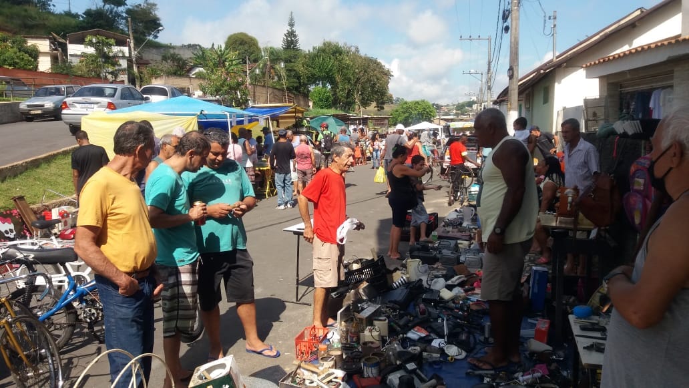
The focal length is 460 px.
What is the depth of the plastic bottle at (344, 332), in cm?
467.6
